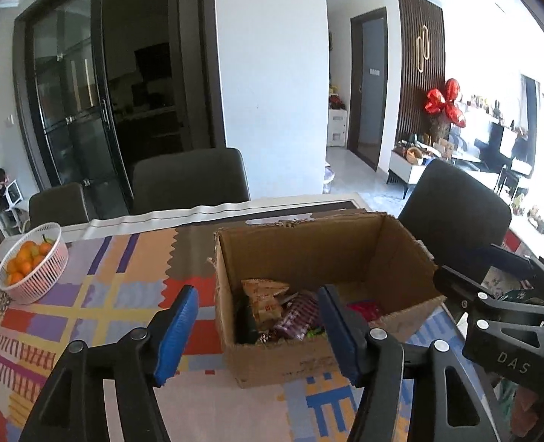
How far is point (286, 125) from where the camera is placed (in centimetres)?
125.8

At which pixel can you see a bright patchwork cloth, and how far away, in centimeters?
[117,286], 37.2 centimeters

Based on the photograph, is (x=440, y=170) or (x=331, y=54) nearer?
(x=440, y=170)

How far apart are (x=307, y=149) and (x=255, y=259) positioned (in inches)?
47.11

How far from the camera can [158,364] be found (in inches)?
2.46

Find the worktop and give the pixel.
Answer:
(223, 418)

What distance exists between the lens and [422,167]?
1927mm

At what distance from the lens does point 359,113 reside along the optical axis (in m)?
3.110

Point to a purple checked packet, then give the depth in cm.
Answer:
(298,312), 30.0 cm

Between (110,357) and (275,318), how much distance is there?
0.249 m

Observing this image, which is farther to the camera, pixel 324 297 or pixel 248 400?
pixel 248 400

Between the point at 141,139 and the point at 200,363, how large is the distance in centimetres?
346.0

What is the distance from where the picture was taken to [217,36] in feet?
2.943

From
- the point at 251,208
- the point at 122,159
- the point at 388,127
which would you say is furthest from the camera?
the point at 388,127

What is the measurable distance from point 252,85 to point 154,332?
128.3 cm

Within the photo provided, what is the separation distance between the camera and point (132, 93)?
104.95 inches

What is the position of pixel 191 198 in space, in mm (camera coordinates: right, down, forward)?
(-250, -72, 688)

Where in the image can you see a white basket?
(50, 274)

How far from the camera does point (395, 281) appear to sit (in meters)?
0.287

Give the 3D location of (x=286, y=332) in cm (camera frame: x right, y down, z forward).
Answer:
(2.0, 14.2, 27.1)

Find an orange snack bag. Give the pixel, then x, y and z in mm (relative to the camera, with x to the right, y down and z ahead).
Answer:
(265, 294), at (-9, 99, 303)

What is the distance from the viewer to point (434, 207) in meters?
0.641
